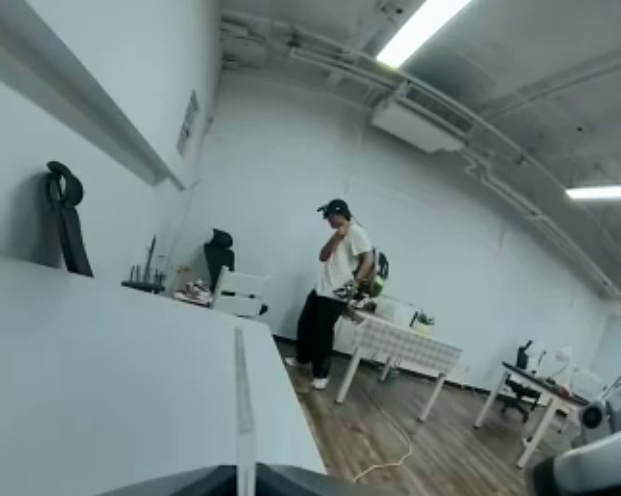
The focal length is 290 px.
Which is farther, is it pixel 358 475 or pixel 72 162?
pixel 358 475

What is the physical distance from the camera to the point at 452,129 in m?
3.014

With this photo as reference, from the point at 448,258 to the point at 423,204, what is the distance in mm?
768

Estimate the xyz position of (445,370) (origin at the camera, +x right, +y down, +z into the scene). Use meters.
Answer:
(1.208, 0.981, 2.345)

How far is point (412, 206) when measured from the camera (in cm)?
368.5

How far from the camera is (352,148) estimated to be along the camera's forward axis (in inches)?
137.12

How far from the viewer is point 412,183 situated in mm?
3688

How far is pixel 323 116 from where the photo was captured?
339.4 cm

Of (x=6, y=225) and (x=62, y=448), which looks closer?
(x=62, y=448)

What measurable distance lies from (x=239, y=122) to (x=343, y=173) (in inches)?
49.54

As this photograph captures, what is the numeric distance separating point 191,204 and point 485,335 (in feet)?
14.234

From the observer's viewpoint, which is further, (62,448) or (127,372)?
(127,372)

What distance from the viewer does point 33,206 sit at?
32.93 inches

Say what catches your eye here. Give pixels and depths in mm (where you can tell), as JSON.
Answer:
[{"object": "person", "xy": [335, 291], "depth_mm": 2509}, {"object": "card", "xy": [241, 464]}]

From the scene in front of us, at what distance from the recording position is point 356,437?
169.4 cm

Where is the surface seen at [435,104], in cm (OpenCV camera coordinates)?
(124.2, -143.4, 289.2)

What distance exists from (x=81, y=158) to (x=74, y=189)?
28.9cm

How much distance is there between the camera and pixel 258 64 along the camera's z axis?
9.947 feet
